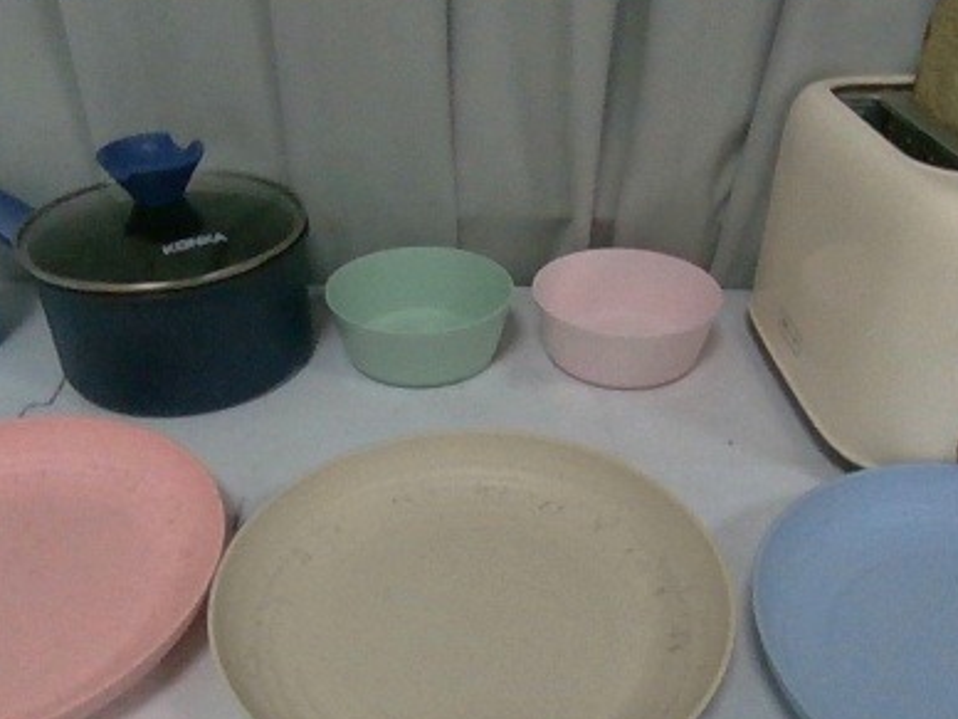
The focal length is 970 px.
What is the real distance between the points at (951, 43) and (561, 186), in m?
0.236
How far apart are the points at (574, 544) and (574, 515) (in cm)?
2.1
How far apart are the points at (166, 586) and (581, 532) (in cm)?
20.1
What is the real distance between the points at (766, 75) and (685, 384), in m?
0.198
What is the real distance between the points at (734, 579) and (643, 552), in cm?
5.1
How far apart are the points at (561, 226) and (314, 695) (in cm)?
39.0
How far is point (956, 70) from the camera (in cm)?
52.7
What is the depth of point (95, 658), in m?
0.409
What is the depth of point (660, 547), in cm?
45.6
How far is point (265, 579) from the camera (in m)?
0.446
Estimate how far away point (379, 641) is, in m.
0.423
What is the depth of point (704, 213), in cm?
65.2
